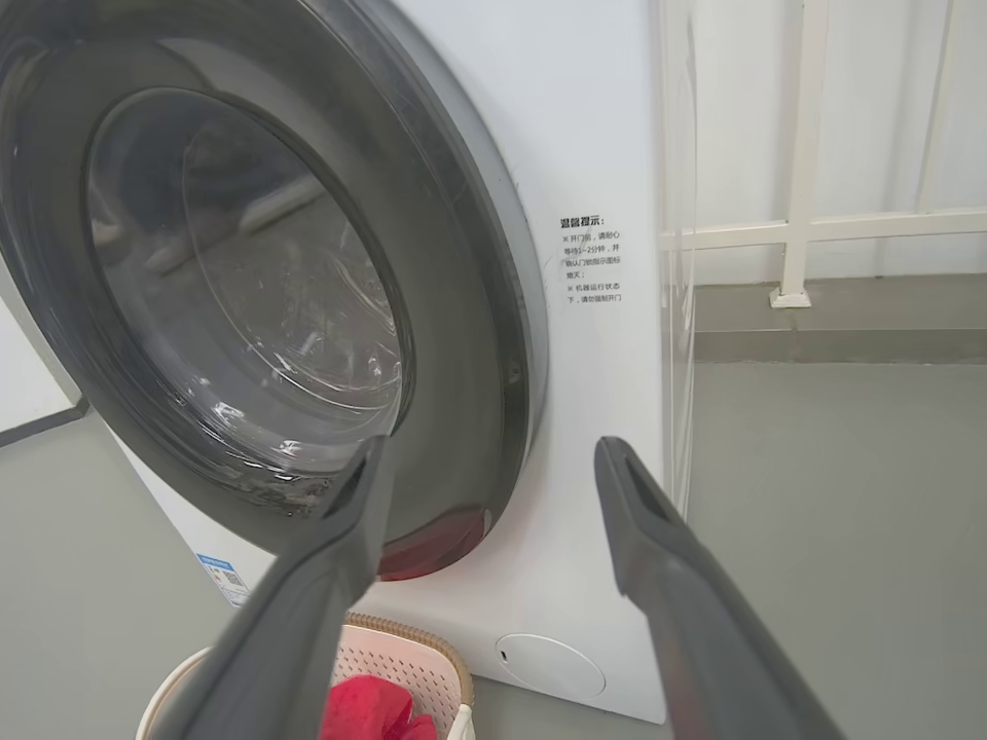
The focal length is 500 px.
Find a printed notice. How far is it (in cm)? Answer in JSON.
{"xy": [590, 239], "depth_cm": 24.5}
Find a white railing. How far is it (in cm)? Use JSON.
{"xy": [805, 229], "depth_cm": 88.2}
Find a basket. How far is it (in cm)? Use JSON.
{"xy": [390, 651], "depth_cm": 46.3}
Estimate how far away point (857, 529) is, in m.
0.604
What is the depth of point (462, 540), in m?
0.326
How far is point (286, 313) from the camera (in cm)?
41.6
